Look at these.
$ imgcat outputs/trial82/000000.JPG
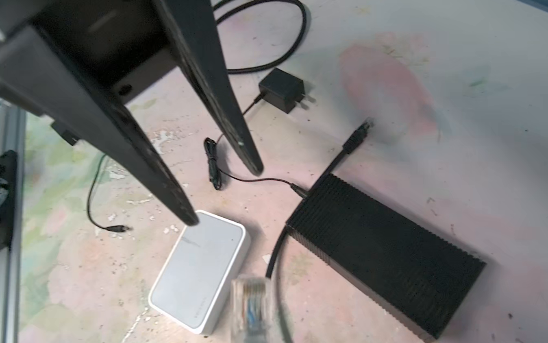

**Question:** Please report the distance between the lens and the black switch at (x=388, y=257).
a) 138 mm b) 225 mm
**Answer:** b)

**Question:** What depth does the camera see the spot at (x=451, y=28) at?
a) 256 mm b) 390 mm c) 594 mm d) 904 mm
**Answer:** b)

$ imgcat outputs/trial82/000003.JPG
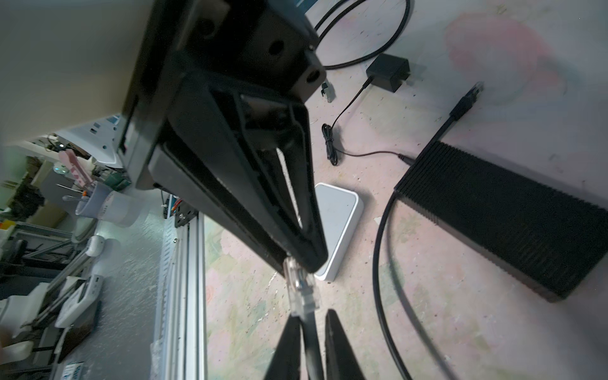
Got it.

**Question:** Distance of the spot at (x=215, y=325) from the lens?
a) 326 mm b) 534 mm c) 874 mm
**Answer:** a)

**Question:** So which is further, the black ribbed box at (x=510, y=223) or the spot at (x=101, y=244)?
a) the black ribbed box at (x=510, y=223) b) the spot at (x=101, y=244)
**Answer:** b)

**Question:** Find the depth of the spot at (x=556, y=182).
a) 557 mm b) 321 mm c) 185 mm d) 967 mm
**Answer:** c)

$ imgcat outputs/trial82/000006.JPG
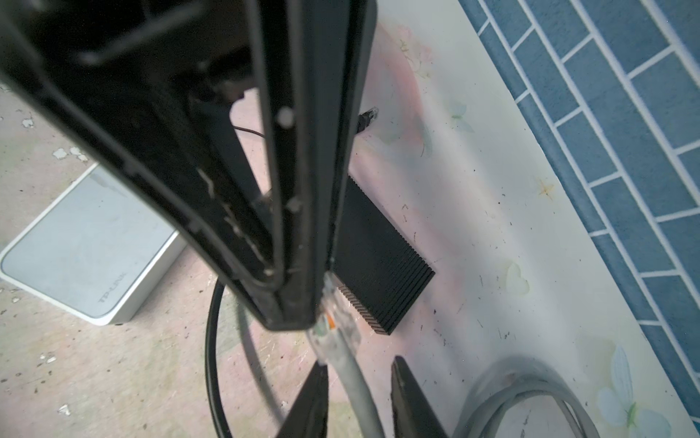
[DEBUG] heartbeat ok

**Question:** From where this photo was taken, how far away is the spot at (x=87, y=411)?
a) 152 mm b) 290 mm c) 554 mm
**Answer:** a)

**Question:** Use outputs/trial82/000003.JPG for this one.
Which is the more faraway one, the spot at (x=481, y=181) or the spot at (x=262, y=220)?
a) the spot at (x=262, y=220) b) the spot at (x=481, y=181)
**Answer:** b)

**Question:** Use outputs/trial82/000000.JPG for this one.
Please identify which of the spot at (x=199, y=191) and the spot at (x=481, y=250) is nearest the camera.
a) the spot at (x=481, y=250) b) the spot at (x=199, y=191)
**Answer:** a)

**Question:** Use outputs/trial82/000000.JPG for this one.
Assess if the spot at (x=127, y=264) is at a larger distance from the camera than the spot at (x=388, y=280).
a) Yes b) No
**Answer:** a)

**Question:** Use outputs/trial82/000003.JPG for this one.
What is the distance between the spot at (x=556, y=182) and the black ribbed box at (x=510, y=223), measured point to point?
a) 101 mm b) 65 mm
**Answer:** b)

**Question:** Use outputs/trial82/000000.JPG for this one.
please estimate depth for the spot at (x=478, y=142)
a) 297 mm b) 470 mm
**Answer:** a)

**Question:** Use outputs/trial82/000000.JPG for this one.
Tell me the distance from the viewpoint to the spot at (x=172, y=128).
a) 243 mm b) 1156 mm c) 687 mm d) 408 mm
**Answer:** d)

